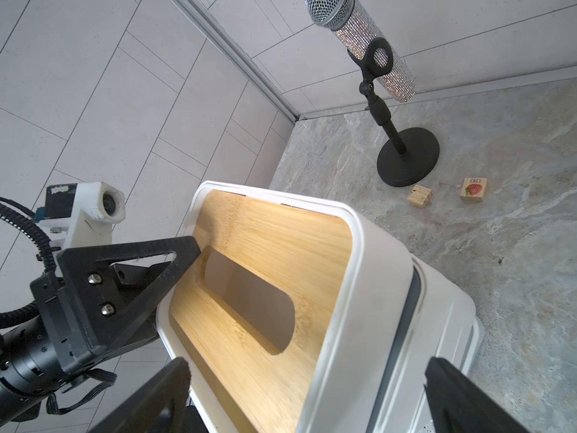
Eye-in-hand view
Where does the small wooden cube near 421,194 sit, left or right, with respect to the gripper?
Should be right.
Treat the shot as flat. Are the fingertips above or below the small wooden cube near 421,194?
The fingertips appear below the small wooden cube near 421,194 in the shot.
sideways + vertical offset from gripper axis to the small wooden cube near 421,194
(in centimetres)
You'd move 19.4 cm right and 5.0 cm down.
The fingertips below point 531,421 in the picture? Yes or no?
No.
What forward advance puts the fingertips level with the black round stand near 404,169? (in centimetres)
Something like 40.0 cm.
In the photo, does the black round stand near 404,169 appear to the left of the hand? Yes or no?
No.
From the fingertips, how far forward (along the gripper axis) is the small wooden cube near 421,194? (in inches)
About 13.5 in, forward only.
